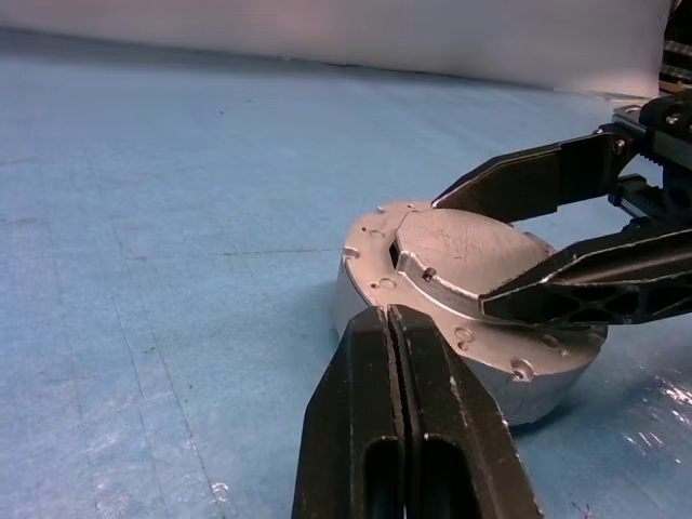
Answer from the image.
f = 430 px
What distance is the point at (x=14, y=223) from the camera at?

18.0 cm

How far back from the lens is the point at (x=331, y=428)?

6.3 cm

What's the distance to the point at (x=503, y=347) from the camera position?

12.2 cm

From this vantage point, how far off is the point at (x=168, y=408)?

12.6 cm

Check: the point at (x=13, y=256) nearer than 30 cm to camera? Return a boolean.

True

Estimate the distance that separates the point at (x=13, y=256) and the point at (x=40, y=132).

12.5 cm

